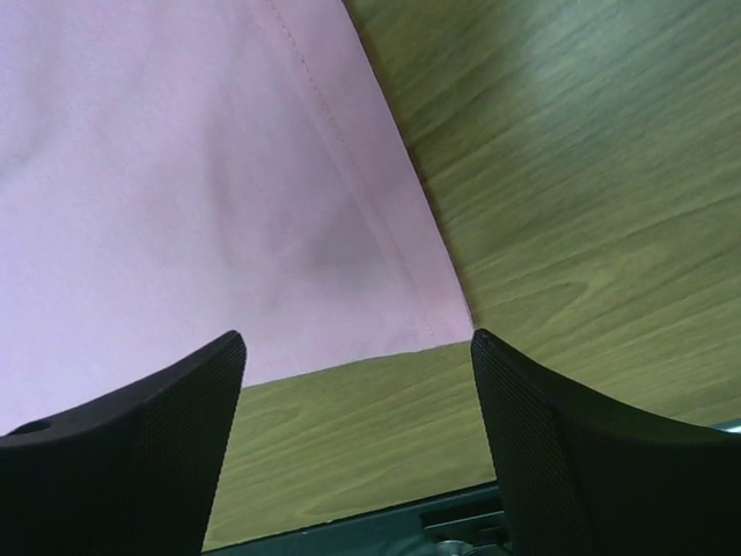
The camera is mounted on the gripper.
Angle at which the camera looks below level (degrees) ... 51
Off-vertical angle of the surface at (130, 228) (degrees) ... 90
